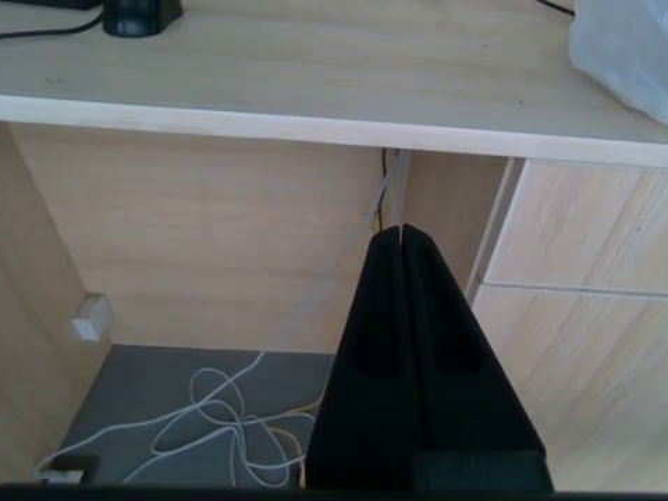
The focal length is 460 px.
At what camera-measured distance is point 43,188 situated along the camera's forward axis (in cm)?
88.7

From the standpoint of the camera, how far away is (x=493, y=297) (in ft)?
1.29

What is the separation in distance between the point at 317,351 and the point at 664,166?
104.7 centimetres

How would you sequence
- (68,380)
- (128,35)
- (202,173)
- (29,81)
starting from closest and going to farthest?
(29,81) < (128,35) < (202,173) < (68,380)

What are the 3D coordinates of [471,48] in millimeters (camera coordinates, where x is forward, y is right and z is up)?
(417, 131, 191)

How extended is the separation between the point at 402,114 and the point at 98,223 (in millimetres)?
831

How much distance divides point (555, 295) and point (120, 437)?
40.79 inches

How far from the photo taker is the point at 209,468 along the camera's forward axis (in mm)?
1019

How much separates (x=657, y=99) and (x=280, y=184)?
26.21 inches

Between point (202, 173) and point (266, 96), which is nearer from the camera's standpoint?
point (266, 96)

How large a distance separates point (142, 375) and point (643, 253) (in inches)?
44.84

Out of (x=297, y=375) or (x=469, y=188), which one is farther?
(x=297, y=375)

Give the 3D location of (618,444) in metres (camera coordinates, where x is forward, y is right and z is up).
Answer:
(0.574, 0.392, -0.267)

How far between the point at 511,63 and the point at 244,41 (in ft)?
0.78

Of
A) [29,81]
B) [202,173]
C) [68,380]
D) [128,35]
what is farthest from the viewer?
[68,380]

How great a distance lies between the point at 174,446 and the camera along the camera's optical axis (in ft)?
3.45

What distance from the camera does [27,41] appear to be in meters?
0.37

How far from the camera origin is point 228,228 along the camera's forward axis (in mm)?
959

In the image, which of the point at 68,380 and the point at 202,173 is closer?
the point at 202,173

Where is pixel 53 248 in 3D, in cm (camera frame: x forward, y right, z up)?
(94.2, -55.5, 0.3)

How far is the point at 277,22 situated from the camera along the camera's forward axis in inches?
17.11

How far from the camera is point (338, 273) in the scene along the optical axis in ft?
3.44

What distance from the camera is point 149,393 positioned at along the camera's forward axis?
113.1 cm
